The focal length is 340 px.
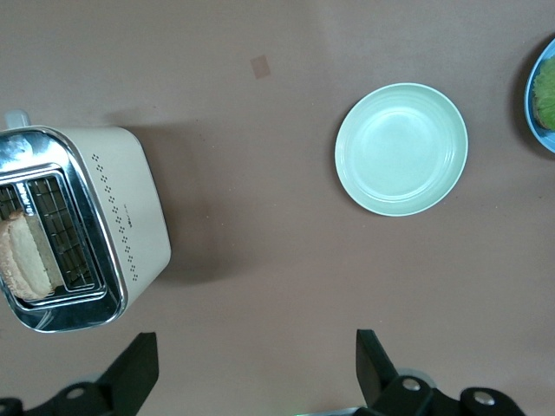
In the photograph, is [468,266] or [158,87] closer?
[158,87]

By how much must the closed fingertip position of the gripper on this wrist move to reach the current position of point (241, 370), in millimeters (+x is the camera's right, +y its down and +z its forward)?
(-63, 241, 474)

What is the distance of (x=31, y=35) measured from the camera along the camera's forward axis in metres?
0.51

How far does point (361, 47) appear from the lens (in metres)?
0.49

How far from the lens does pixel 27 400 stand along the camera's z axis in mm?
674

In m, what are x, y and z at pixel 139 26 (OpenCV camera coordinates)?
(-0.211, -0.277, 0.498)

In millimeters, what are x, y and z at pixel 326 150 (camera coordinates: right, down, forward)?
(73, -97, 531)

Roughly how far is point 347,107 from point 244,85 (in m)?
0.16

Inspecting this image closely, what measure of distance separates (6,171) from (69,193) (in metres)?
0.07

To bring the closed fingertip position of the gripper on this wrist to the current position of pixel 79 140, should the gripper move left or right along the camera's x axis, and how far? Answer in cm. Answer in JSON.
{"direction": "left", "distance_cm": 22.2}

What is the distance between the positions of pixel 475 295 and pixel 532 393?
9.30 inches

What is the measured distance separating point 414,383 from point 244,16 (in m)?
0.52

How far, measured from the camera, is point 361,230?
1.839 ft

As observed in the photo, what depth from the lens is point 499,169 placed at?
527mm

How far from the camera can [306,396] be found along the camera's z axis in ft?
2.12

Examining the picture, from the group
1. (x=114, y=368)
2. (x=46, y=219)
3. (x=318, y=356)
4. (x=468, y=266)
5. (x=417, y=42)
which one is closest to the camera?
(x=114, y=368)

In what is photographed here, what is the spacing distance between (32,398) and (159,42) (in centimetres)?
72.7

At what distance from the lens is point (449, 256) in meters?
0.57

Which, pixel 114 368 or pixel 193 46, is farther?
pixel 193 46

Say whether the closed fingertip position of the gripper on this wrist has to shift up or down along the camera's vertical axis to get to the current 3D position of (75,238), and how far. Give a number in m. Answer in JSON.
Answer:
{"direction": "up", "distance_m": 0.029}

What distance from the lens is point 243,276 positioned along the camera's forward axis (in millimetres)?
589

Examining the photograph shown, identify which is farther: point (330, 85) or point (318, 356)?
point (318, 356)

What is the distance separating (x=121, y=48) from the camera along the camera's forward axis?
506mm

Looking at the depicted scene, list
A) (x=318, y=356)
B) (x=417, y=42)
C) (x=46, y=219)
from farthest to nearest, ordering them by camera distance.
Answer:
(x=318, y=356) > (x=417, y=42) > (x=46, y=219)

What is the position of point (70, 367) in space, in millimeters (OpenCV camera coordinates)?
(-410, 306, 652)

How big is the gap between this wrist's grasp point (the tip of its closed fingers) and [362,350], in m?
0.05

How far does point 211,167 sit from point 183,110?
98 mm
